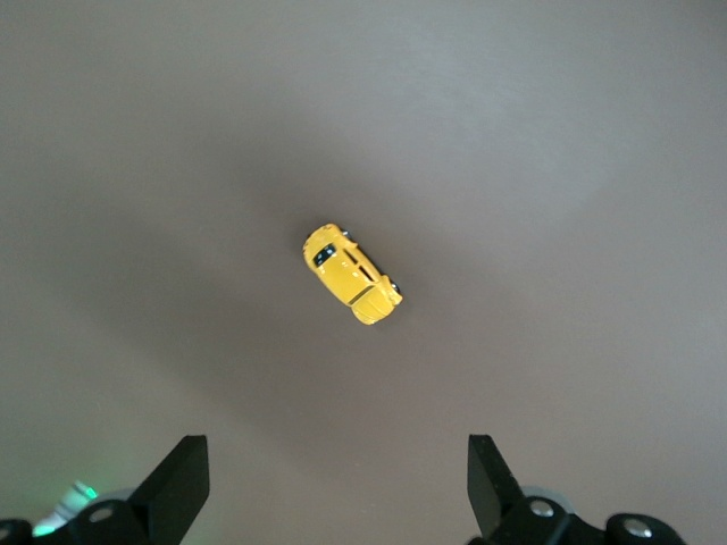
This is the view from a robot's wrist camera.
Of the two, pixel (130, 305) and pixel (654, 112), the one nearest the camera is pixel (654, 112).
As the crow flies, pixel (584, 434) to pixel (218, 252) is 43.1cm.
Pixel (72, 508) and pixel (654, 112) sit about 78.5cm from each other.
